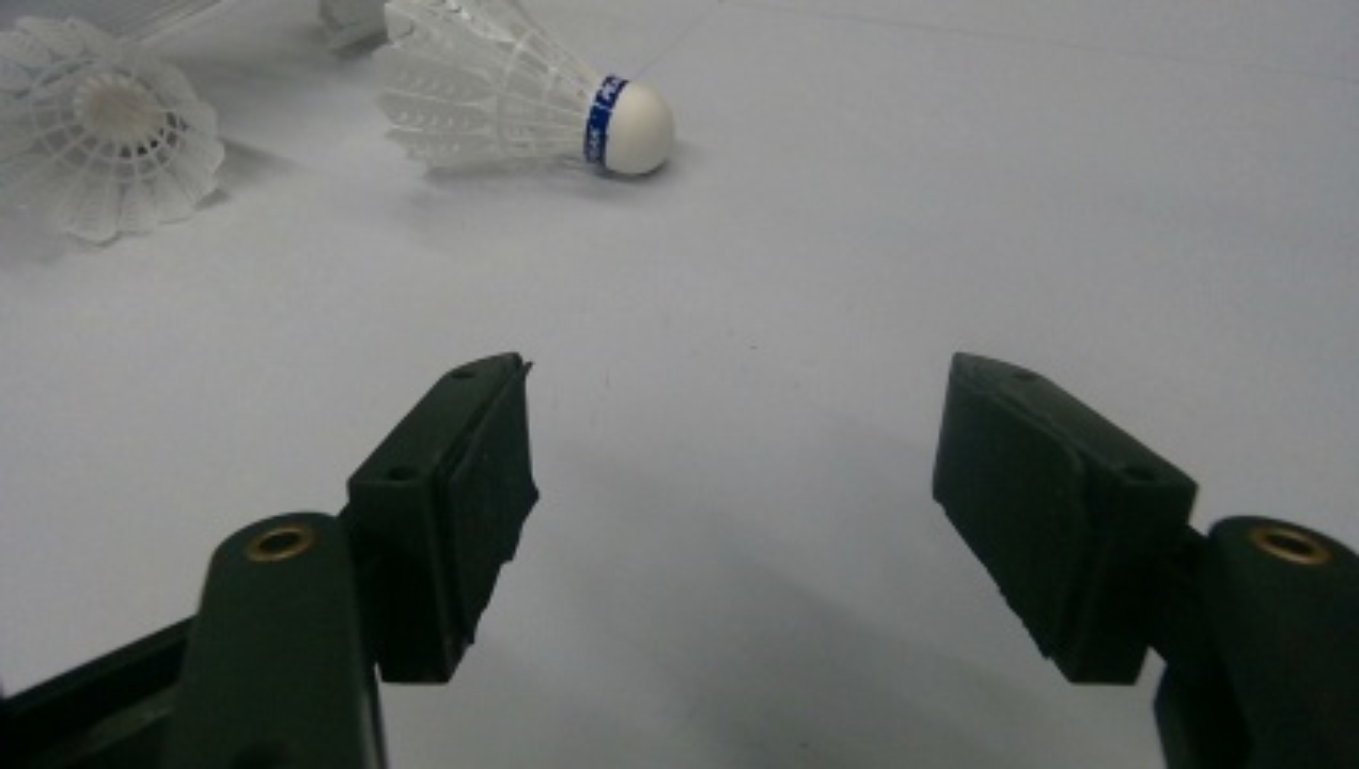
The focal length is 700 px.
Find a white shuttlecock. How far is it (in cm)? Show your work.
Position in the image: (491, 97)
Edge pixels: (381, 78), (650, 91)
Size in the image = √((650 - 381)² + (91 - 78)²) = 269 px
Physical size ≈ 7.4 cm
Depth = focal length · physical size / size in the image = 700 · 7.4 / 269 = 19.3 cm
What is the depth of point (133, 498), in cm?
15.4
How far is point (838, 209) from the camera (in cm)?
19.5
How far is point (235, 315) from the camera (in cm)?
19.2
